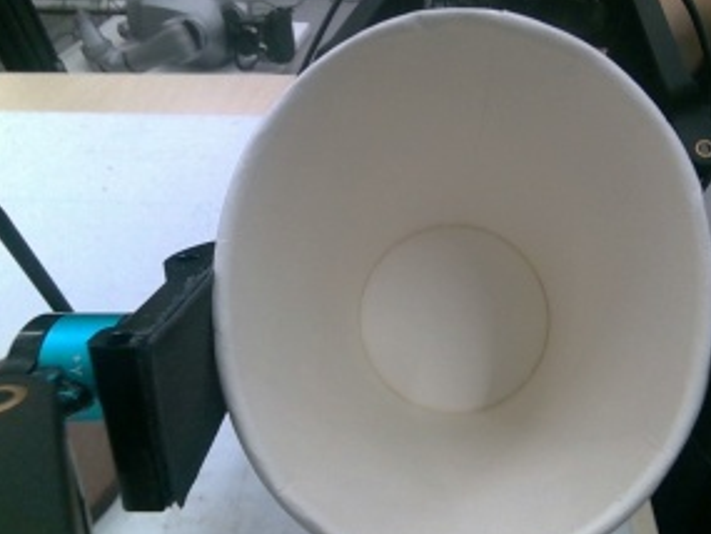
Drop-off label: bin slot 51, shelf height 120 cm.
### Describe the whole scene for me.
A white, empty cup fills most of the right side of the view, seen from above so its round bottom is visible. To its left is a black block-shaped part next to a bright blue cylindrical piece. Behind them is a white surface with a pale wood edge, and some grey and black gear sits at the top.

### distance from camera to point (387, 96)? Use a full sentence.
From where the picture was taken, point (387, 96) is about 9.1 centimetres away.

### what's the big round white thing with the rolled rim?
A paper cup

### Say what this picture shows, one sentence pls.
It's a close view down into an empty white paper cup, with black and blue hardware beside it over a white surface.

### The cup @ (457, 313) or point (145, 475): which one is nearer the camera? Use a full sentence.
When the cup @ (457, 313) and point (145, 475) are compared by distance to the camera, the closer is point (145, 475).

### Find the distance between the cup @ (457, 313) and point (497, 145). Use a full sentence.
The straight-line distance between the cup @ (457, 313) and point (497, 145) is 3.7 centimetres.

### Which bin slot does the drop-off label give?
The label gives bin slot 51.

